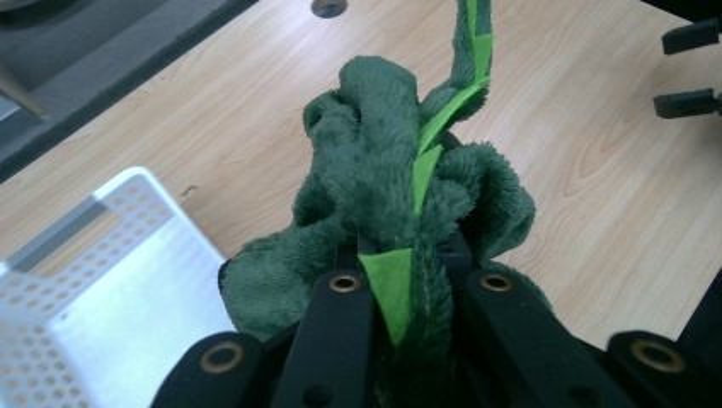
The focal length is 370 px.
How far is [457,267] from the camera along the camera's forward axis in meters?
0.083

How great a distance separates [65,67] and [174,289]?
4.523ft

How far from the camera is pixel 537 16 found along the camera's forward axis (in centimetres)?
45.5

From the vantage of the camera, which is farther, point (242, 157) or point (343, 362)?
point (242, 157)

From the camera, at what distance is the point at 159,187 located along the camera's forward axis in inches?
12.09

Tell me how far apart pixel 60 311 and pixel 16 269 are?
2.77 inches

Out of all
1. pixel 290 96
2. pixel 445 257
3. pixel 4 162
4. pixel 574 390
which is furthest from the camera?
pixel 4 162

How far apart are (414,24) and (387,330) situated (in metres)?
0.467

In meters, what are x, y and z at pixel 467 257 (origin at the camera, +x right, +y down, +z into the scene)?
(0.024, 0.012, 0.083)

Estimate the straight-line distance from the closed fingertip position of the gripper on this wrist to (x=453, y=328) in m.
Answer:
0.042

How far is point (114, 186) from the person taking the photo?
0.311 m

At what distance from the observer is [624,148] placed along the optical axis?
14.70 inches

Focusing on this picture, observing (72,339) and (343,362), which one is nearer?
(343,362)

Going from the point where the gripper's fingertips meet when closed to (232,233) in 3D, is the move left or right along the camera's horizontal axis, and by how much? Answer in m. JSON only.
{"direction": "left", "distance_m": 0.138}

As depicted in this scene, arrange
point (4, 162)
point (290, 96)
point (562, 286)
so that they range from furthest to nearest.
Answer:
point (4, 162), point (290, 96), point (562, 286)

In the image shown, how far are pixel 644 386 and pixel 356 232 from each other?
6.1cm

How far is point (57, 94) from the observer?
1222mm

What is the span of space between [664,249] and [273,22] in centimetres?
50.3

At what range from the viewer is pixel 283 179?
38.7 centimetres

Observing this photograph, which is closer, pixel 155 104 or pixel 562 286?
pixel 562 286

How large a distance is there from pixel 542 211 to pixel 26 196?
545 mm

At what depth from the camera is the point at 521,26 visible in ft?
1.477

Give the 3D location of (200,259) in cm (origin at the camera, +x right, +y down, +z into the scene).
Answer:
(-15.6, 5.3, 35.6)

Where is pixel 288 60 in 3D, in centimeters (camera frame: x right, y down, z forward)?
(-9.0, -17.8, 45.5)

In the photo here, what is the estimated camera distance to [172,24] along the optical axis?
133.2 cm

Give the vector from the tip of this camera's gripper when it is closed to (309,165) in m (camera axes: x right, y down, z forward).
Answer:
(-0.065, -0.048, 0.278)

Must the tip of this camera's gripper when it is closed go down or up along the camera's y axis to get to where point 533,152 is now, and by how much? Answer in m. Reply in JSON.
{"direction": "up", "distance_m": 0.061}
